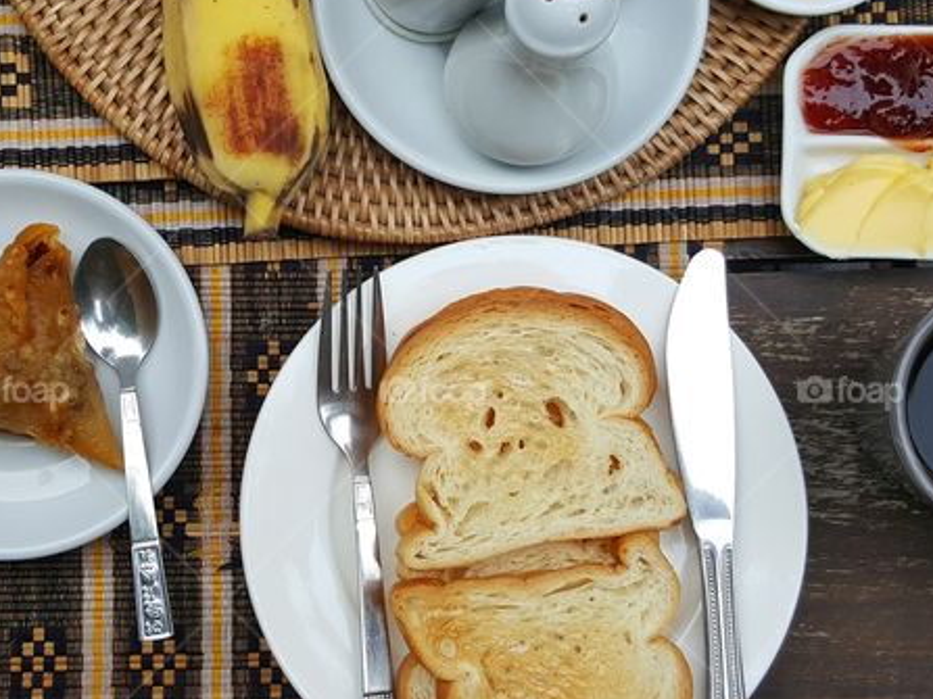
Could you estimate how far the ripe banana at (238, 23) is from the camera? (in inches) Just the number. 22.1
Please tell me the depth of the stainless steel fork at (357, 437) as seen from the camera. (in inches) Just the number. 22.6
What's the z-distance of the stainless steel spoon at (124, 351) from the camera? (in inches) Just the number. 22.8
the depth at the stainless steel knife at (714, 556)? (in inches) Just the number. 22.5
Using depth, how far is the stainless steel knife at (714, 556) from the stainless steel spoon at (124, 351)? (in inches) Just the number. 8.5
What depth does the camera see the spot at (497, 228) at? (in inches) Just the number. 23.9
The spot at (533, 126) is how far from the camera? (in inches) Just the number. 22.3
